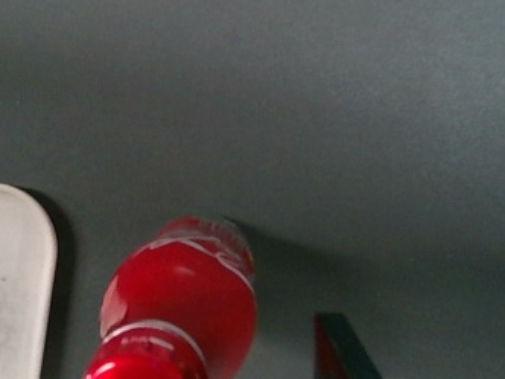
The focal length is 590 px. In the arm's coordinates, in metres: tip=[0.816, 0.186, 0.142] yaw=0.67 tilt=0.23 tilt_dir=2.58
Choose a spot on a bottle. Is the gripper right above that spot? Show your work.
Bottle: at (136, 364)
Going straight down, the gripper lands at: (135, 325)
Gap right in the image ≈ 0.006 m
Gap up in the image ≈ 0.001 m
Image right, in the arm's axes = (cos(yaw), sin(yaw)) = (cos(0.67), sin(0.67)) = (0.784, 0.621)
Image up, in the arm's axes = (-sin(yaw), cos(yaw)) = (-0.621, 0.784)
Move = gap right × image right + gap up × image up = 0.006 × (0.784, 0.621) + 0.001 × (-0.621, 0.784) = (0.004, 0.005) m
New position = tip + move = (0.816, 0.186) + (0.004, 0.005) = (0.820, 0.191) m
Length of the move = √(0.004² + 0.005²) = 0.006 m
Lined up (within 0.02 m)? 0.006 < 0.02, so yes
